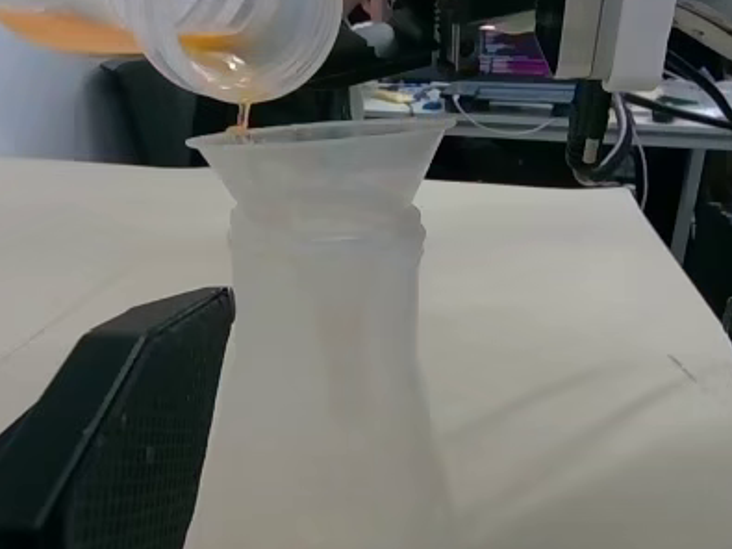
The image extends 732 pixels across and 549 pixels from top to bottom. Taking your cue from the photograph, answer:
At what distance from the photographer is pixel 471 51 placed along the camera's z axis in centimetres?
19.6

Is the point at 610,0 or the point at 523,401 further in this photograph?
the point at 523,401

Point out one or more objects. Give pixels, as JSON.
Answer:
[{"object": "funnel", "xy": [325, 169]}, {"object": "thin orange stream", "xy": [241, 112]}, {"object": "bottle", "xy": [321, 473]}]

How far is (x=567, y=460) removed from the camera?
31.6cm

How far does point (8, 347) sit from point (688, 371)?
1.252 feet

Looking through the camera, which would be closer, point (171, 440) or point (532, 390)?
point (171, 440)

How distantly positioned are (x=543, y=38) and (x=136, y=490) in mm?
158

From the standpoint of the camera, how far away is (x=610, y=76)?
18.2 cm

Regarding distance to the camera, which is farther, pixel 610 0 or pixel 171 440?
pixel 610 0

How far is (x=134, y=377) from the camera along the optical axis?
71 mm

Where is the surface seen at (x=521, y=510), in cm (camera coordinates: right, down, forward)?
(6.2, 9.3, 28.3)

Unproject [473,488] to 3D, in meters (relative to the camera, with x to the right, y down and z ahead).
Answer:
(0.044, 0.087, 0.295)

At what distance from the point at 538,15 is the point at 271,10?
0.226 feet

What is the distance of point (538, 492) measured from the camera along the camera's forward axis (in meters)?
0.295

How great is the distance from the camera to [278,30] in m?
0.190

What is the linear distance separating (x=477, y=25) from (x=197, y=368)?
136mm

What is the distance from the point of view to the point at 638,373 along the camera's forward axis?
0.394 meters

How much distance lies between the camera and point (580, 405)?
1.190ft
